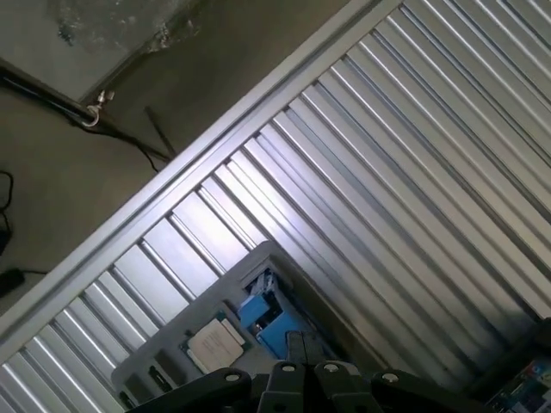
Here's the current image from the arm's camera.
Prompt: Point x=209, y=27 vs point x=488, y=318: how much deeper into the scene is the first?
Response: 34.7 in

Prompt: How much distance separates the camera from point x=102, y=157?
Response: 47.0 in

Prompt: Depth of point x=524, y=255 from the viewer?
Response: 13.1 in

Prompt: What distance separates point x=60, y=165 from point x=488, y=318?
Response: 52.4 in

Prompt: How far is point x=34, y=67 from point x=102, y=157?
Response: 13.3 in

Prompt: Distance of point x=209, y=27 relative to point x=524, y=255?
Response: 48.3 in

